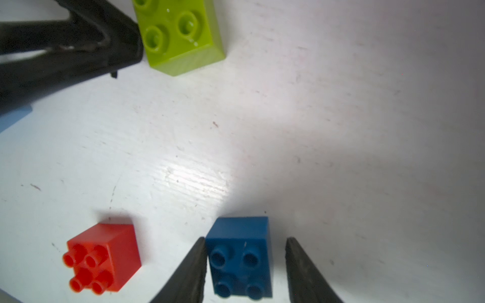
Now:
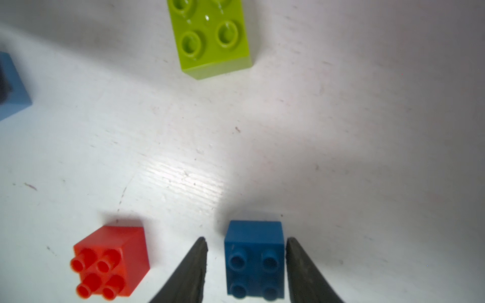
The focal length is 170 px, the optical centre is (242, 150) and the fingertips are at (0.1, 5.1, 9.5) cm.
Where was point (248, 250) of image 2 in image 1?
[229, 247]
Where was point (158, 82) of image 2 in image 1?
[138, 81]
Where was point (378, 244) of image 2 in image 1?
[372, 243]
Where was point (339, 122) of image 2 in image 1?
[319, 110]
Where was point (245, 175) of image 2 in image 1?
[225, 171]
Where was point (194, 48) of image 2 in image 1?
[157, 42]
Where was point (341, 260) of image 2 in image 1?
[331, 260]
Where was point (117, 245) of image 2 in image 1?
[104, 241]
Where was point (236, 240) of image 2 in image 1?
[217, 236]
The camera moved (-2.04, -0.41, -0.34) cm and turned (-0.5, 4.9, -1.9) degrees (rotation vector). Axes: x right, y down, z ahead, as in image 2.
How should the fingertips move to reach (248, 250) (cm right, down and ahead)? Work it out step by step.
Match in image 1: (229, 247)
Lens distortion: small
Corrected for the turn = (229, 247) rotated by (0.5, -4.9, 1.9) degrees = (211, 245)
Shift in x = 211 − 248 = -37 px
Pixels from centre = 211 − 242 = -31 px
Depth = (focal length × move right − pixels from centre × move ahead) / shift = (170 × (-2.04) − (-31) × (-0.34)) / (-37) = (-346.8 − 10.54) / (-37) = -357.34 / (-37) = 9.7 cm
Right of the camera ≈ 0.3 cm
Down from the camera ≈ 5.3 cm
From the fingertips = (right, down, depth) − fingertips = (0.3, 5.3, 9.7) − (0.1, 5.1, 9.5) = (0.2, 0.2, 0.2) cm
Would closing now pinch that exact spot? yes
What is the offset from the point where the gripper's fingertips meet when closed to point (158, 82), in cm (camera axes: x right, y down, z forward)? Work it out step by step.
Match in image 1: (138, 81)
Lens distortion: small
Corrected for the turn = (138, 81) rotated by (0.5, -4.9, 1.9) degrees = (119, 71)
Shift in x = 119 − 158 = -39 px
Pixels from centre = 119 − 242 = -123 px
Depth = (focal length × move right − pixels from centre × move ahead) / shift = (170 × (-2.04) − (-123) × (-0.34)) / (-39) = (-346.8 − 41.82) / (-39) = -388.62 / (-39) = 10.0 cm
Right of the camera ≈ -4.9 cm
Down from the camera ≈ -3.7 cm
From the fingertips = (right, down, depth) − fingertips = (-4.9, -3.7, 10.0) − (0.1, 5.1, 9.5) = (-5.0, -8.8, 0.5) cm
Would closing now pinch that exact spot? no
